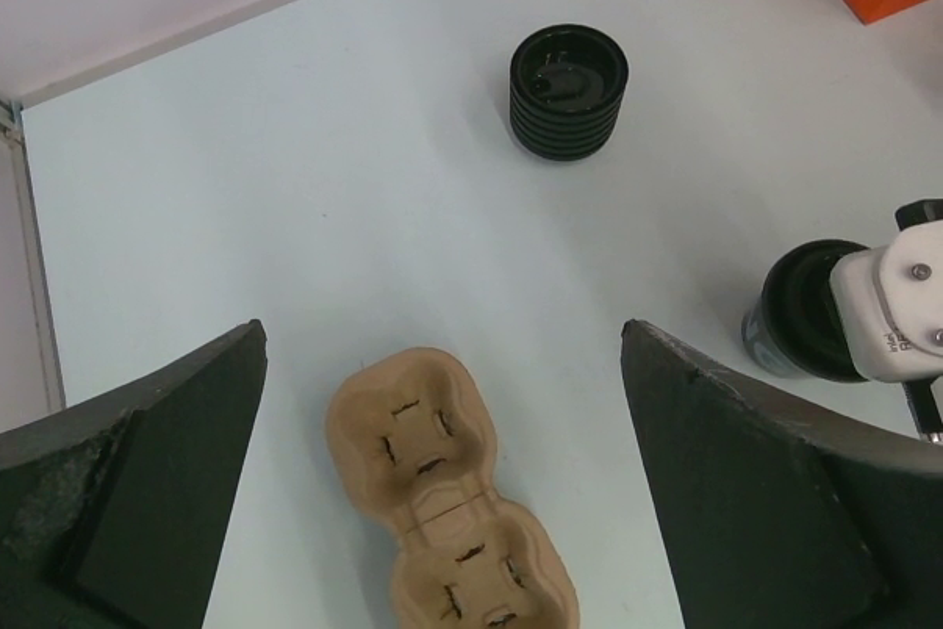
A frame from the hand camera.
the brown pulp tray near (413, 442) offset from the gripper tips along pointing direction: 10cm.
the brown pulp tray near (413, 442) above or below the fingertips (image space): Below.
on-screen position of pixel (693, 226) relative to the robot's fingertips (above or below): Above.
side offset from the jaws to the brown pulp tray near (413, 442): 2cm to the left.
